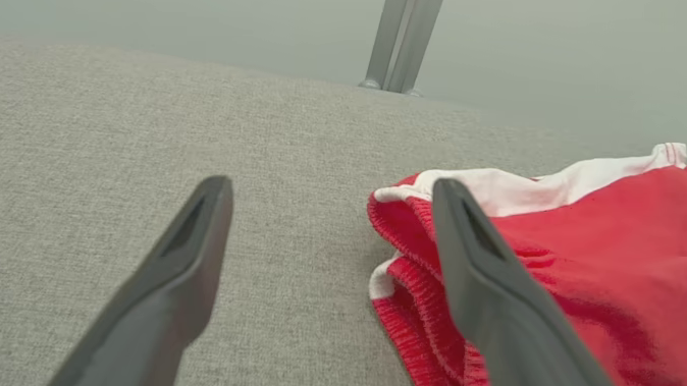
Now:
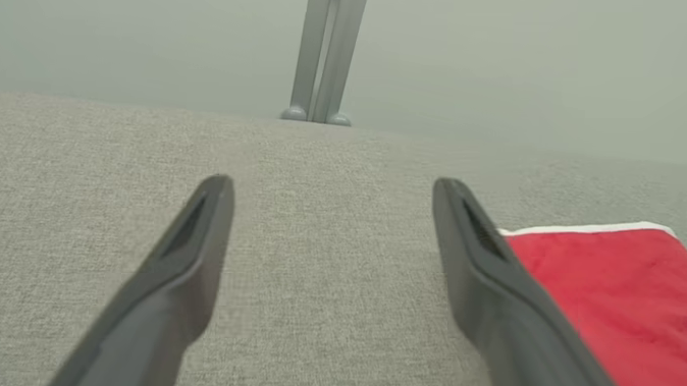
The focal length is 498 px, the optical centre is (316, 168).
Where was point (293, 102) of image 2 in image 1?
[368, 74]
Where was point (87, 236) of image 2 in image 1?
[197, 177]
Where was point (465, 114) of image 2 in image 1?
[543, 96]
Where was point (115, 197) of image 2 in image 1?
[219, 145]
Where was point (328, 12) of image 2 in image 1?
out of view
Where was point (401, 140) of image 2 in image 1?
[484, 113]
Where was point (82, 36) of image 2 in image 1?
out of view
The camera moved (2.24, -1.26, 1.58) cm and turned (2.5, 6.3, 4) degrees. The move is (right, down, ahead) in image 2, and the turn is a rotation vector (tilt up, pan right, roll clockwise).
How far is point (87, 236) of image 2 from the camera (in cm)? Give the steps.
In image 1: (197, 177)
Lens distortion: small
Without the rotation = (197, 177) rotated by (-2.5, -6.3, -4) degrees = (139, 210)
Shift in x = 139 - 87 = 52 px
Pixels from centre = 139 - 316 = -177 px
Depth = (focal length * move right - pixels from centre * move ahead) / shift = (498 * 2.24 - (-177) * 1.58) / 52 = (1115.52 - (-279.66)) / 52 = 1395.18 / 52 = 26.8 cm
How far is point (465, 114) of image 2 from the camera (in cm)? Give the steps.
In image 1: (543, 96)
Lens distortion: small
Without the rotation = (543, 96) rotated by (-2.5, -6.3, -4) degrees = (474, 108)
Shift in x = 474 - 465 = 9 px, too small to triangulate
Depth: about 83.1 cm
